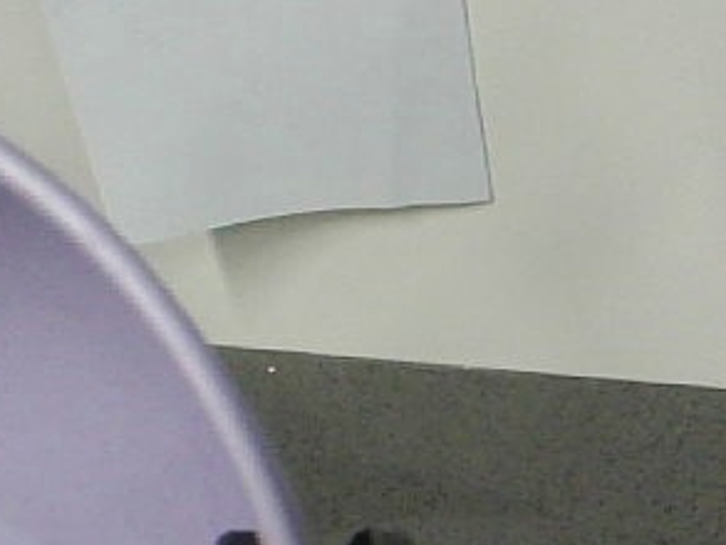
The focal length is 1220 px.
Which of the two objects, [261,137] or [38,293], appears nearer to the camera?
[38,293]

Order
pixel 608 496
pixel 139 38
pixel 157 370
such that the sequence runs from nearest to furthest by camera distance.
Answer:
pixel 157 370 → pixel 608 496 → pixel 139 38

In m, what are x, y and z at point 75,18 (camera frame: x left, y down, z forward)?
(0.154, -0.136, 0.664)

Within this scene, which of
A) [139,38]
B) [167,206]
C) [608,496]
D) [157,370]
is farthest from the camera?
[167,206]

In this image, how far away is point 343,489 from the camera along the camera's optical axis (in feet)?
2.095

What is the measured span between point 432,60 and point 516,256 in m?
0.124

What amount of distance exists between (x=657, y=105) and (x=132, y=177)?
0.964ft

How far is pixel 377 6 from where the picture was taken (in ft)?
1.995

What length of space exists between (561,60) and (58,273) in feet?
1.605

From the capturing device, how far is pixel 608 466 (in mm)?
618

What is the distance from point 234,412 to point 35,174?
0.032 m

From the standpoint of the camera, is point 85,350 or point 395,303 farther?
point 395,303

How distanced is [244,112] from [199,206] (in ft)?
0.214

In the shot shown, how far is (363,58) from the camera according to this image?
2.048 feet

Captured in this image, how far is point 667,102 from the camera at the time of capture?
0.587m

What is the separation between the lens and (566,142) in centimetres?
62.3

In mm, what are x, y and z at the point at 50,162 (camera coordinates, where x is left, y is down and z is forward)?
(197, -70, 778)

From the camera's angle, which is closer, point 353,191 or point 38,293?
point 38,293

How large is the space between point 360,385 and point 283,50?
20.3cm

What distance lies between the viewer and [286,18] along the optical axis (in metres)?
0.621

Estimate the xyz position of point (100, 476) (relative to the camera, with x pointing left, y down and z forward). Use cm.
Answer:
(3.2, 2.5, 14.7)

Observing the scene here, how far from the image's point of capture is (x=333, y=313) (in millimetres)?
766

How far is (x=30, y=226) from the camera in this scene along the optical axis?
0.445 feet
